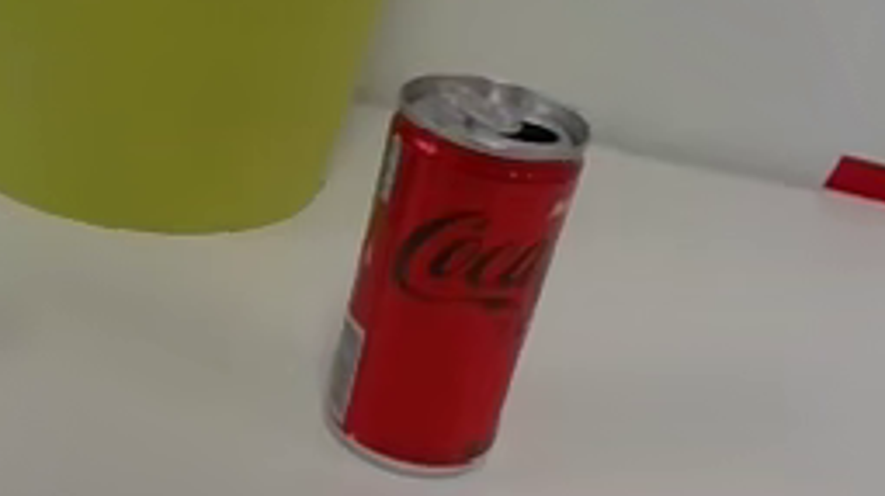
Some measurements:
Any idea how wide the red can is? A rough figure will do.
5cm
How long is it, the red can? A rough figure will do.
11cm
